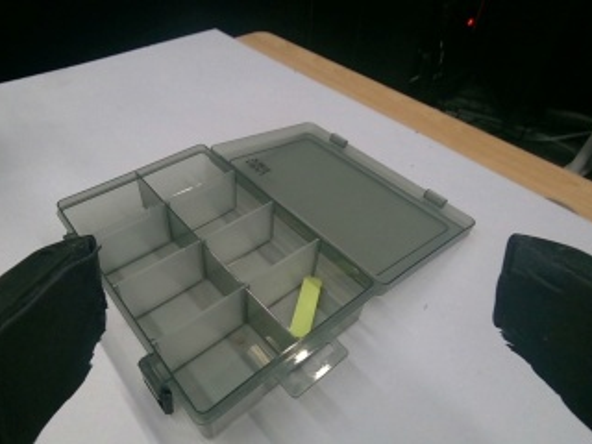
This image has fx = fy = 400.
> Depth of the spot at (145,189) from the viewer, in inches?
The spot at (145,189) sits about 12.2 in away.
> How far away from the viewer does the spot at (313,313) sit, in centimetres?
26.6 cm, roughly.
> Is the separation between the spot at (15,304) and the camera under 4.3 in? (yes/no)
Yes.
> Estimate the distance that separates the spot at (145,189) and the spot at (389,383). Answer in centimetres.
About 22.3 cm, straight-line.
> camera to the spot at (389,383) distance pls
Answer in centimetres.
25.1 cm from the camera.
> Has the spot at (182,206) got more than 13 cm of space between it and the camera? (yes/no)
Yes.
